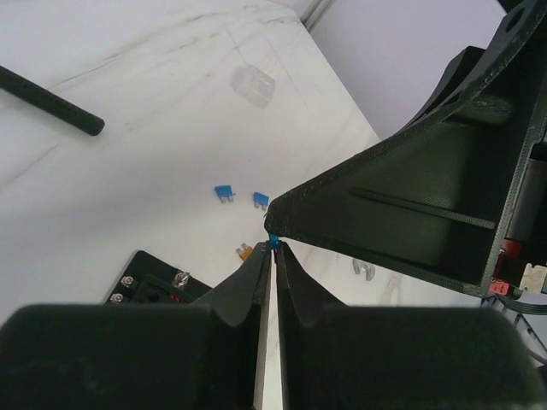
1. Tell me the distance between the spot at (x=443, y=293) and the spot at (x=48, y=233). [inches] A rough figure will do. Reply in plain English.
21 in
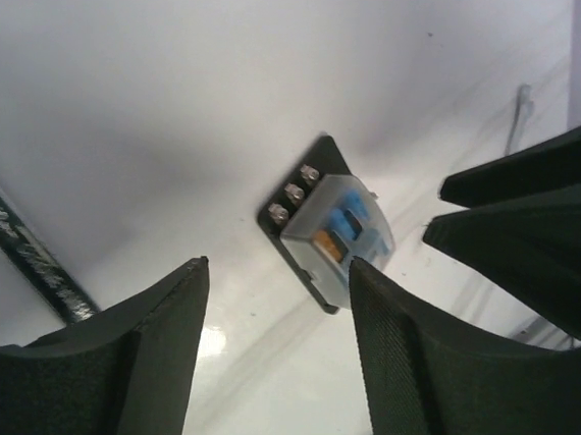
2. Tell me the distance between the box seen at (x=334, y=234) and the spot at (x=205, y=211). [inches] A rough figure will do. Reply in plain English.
3 in
